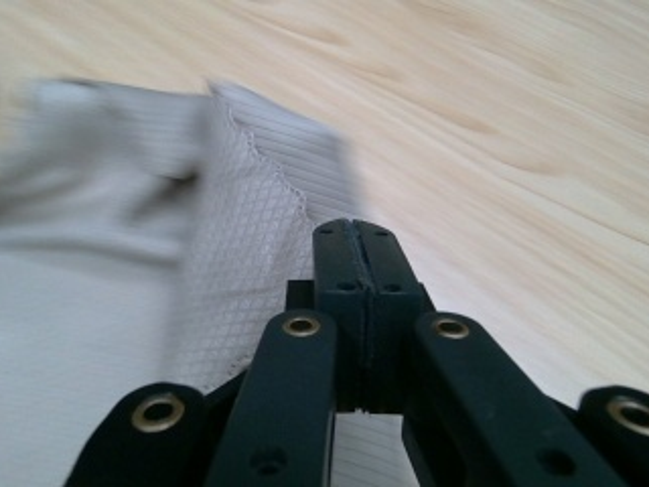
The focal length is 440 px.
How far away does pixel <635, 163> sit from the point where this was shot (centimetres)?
19.8 cm.
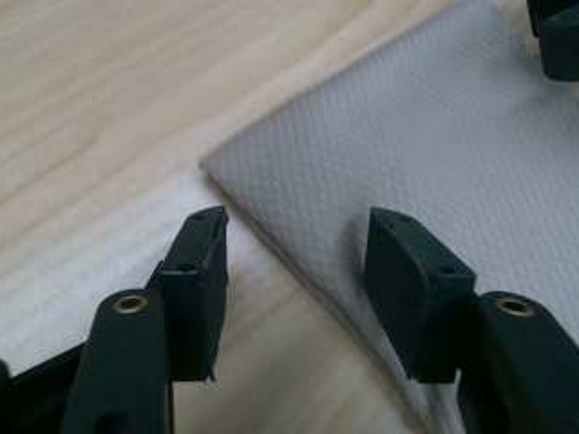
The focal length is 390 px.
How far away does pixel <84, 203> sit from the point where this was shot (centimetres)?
11.9 cm.
